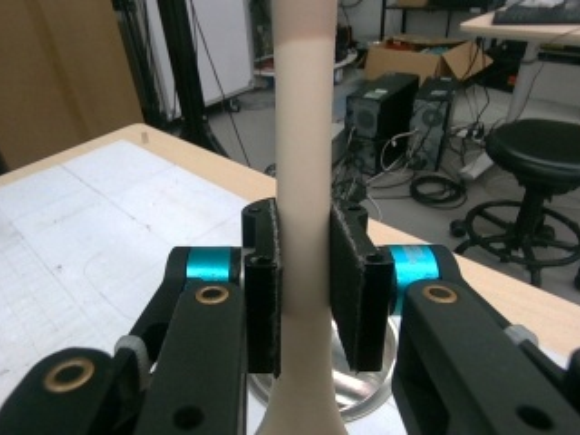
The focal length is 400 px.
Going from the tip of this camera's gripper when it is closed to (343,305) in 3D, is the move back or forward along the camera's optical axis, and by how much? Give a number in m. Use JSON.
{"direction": "back", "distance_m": 0.027}

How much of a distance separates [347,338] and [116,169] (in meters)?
0.677

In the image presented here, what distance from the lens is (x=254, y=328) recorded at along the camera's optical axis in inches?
3.04

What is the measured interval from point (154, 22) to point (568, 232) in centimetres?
184.7

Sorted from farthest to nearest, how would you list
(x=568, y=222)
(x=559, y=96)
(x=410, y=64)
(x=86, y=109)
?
(x=410, y=64) → (x=86, y=109) → (x=559, y=96) → (x=568, y=222)

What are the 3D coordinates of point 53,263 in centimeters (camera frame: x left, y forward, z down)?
(29.7, 47.1, 5.8)

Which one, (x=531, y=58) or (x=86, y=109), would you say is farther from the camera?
(x=86, y=109)

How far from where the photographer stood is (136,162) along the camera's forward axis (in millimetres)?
688

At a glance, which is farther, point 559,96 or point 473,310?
point 559,96

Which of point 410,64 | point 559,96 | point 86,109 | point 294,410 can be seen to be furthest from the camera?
point 410,64

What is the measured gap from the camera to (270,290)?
0.246ft

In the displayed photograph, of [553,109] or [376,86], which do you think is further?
[553,109]

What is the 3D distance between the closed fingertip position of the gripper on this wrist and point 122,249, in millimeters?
434

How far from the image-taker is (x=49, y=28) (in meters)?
1.659

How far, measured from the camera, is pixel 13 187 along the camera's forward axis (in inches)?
25.31

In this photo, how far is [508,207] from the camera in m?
1.513

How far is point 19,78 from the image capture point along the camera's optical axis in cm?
161.8

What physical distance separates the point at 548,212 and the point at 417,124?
0.645m

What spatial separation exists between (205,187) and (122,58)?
68.29 inches

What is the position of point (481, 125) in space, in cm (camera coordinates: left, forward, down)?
(-99.9, 214.1, -48.1)

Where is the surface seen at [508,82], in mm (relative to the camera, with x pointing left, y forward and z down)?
(-1374, 2584, -854)

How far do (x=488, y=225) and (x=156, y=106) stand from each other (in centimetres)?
166.6

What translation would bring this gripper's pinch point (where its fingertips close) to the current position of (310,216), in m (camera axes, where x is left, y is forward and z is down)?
(-0.005, -0.016, -0.007)

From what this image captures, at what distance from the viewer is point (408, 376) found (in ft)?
0.232

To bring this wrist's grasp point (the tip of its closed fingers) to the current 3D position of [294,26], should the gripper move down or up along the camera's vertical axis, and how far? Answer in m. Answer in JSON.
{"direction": "up", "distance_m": 0.049}

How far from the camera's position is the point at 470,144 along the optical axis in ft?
6.709

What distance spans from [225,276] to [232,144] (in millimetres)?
2226
